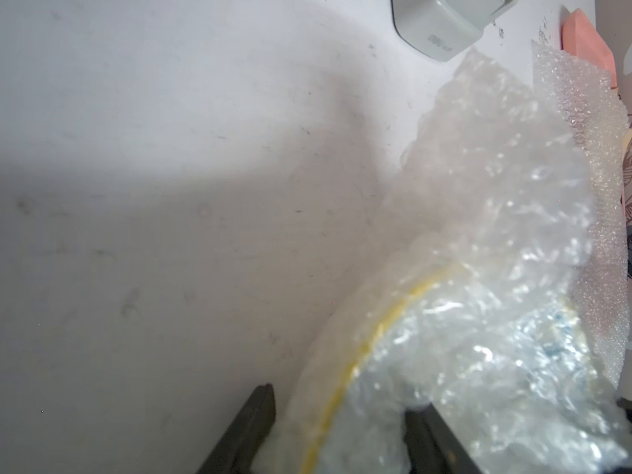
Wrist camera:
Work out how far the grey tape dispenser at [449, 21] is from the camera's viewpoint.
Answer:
Maybe 0.134 m.
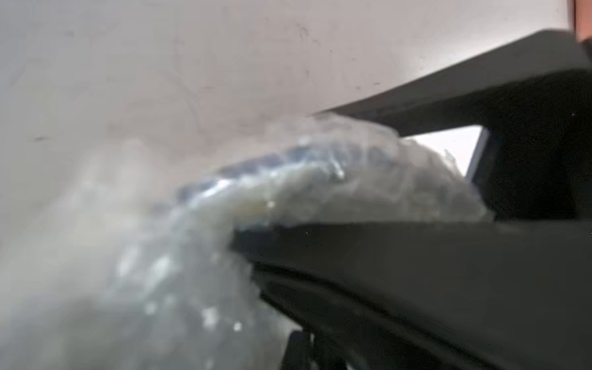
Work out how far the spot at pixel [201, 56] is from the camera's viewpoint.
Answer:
Maybe 0.093 m.
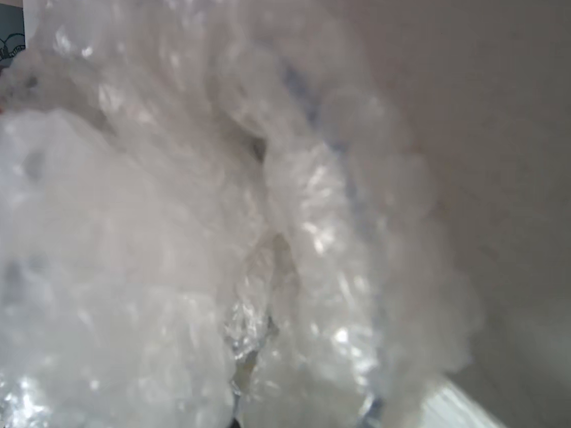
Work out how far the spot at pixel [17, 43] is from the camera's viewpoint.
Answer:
Maybe 0.486 m.
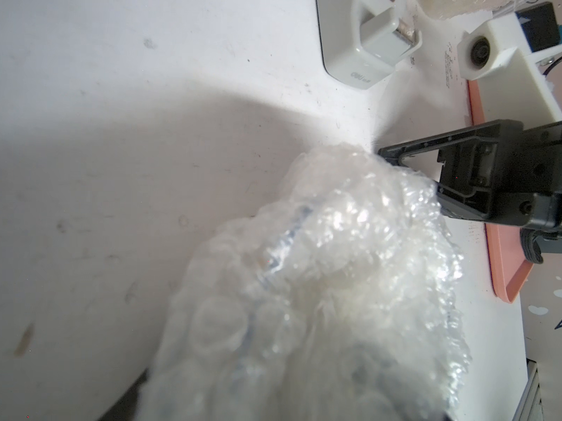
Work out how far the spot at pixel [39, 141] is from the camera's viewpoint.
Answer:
Maybe 0.070 m.
